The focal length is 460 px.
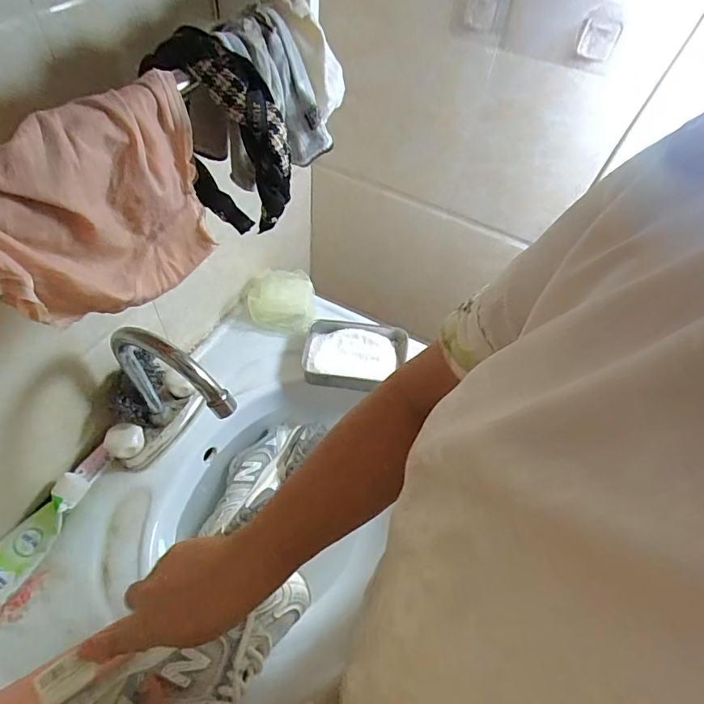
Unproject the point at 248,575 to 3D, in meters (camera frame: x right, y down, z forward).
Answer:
(-0.076, 0.165, 0.342)

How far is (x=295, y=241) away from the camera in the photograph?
0.827 metres

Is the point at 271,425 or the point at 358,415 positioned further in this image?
the point at 271,425

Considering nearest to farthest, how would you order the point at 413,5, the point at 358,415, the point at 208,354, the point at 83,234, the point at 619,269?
the point at 619,269 < the point at 83,234 < the point at 358,415 < the point at 413,5 < the point at 208,354

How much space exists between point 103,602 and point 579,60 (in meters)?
0.762

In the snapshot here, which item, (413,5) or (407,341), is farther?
(407,341)

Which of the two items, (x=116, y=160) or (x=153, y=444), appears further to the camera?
(x=153, y=444)

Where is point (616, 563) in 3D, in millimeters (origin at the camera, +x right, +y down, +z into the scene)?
(74, 59, 129)

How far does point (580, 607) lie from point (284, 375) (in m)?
0.560

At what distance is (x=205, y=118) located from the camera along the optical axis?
382 mm

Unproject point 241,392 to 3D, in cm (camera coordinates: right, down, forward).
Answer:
(-15.4, 5.6, 64.4)

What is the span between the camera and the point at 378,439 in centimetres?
35.4

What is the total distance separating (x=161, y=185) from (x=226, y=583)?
292mm

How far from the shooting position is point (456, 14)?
0.498m

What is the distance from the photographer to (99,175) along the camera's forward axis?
0.949 ft

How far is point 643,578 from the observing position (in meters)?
0.123

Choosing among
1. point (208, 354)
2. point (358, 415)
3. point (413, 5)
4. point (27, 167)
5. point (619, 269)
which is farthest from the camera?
point (208, 354)

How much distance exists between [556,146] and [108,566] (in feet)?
2.325

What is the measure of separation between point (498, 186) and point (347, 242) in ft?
0.970

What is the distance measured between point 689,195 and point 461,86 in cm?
44.1

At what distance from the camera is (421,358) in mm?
360

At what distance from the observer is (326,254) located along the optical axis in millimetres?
862

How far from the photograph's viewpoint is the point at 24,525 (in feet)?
1.687
